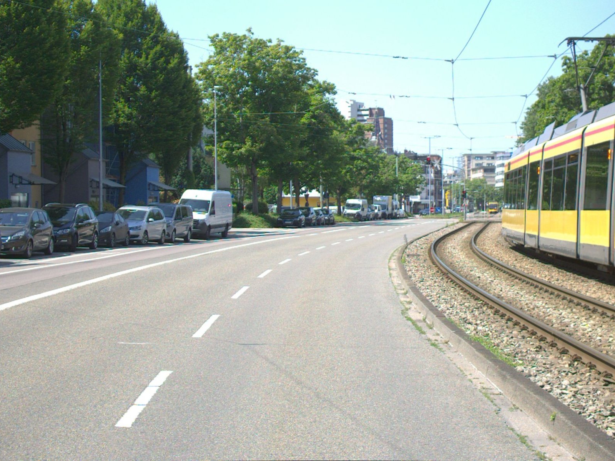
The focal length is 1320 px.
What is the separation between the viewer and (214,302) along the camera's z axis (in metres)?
19.9

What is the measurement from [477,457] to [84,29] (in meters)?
56.9

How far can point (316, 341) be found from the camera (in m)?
14.8

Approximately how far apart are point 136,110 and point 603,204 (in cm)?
4953

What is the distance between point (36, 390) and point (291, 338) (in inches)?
184

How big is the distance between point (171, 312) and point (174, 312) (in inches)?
2.1

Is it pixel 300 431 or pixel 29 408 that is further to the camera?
pixel 29 408

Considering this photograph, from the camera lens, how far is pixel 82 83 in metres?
62.7

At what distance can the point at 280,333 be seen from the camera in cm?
1562

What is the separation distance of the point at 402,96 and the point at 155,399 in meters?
43.6

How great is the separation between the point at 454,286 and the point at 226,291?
4.63 m

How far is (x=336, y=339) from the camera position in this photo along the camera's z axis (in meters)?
15.0

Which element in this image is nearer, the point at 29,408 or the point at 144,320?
the point at 29,408

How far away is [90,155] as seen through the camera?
6884 centimetres

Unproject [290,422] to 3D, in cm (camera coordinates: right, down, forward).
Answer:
(-12, 135, 935)

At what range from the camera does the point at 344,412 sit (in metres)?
9.93

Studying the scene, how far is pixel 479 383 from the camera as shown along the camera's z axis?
11624 millimetres

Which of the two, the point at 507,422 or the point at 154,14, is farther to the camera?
the point at 154,14

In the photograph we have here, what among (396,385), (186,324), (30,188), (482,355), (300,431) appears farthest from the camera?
(30,188)

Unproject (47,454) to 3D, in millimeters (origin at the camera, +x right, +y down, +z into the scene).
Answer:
(-1604, 1368, 8127)

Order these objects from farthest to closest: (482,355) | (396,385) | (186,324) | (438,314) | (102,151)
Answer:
(102,151)
(438,314)
(186,324)
(482,355)
(396,385)

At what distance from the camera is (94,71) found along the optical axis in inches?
2576

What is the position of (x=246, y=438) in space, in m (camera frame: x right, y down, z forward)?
(-0.41, 1.37, 8.75)
